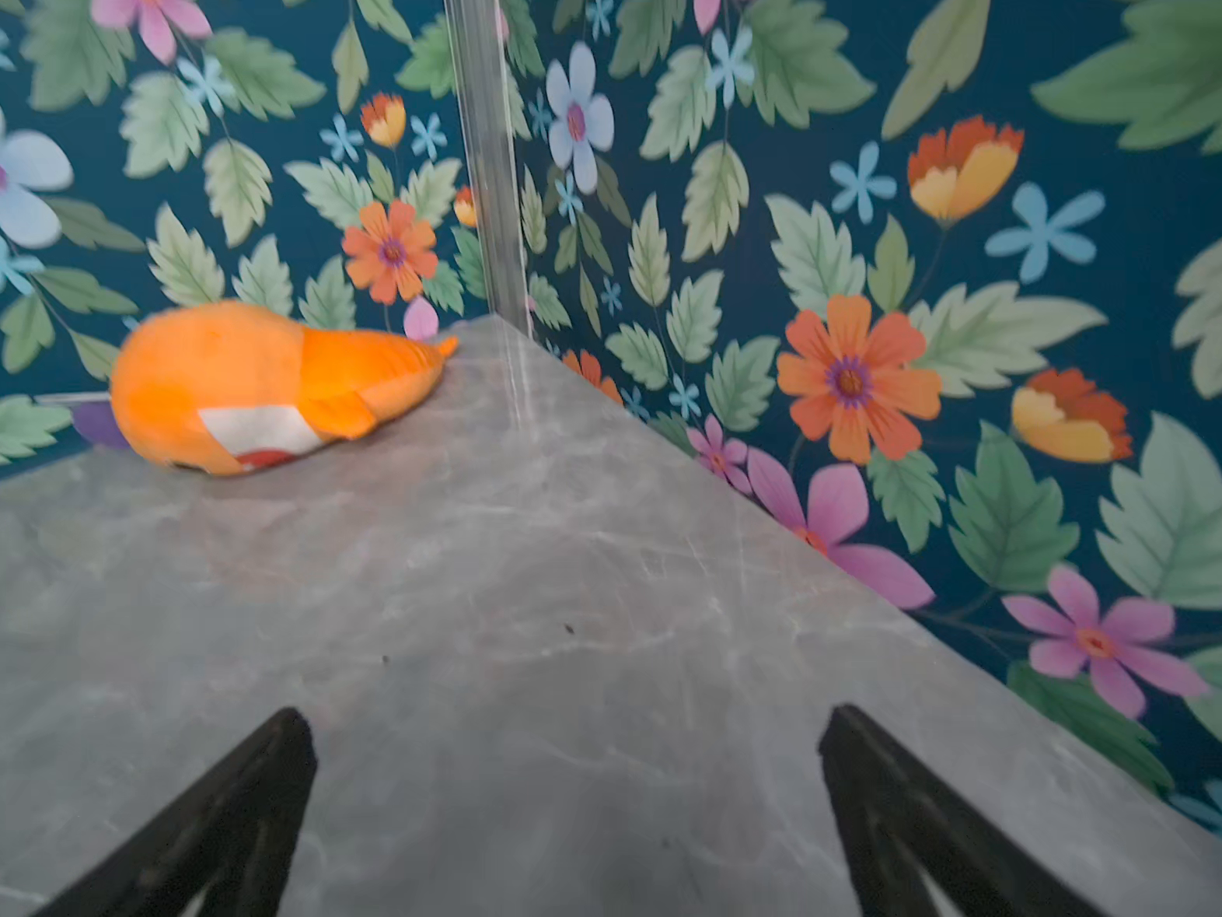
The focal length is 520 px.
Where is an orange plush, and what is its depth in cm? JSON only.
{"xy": [258, 390], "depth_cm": 30.7}
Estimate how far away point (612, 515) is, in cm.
31.5
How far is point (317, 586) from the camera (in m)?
0.28
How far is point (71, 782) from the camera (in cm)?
21.2
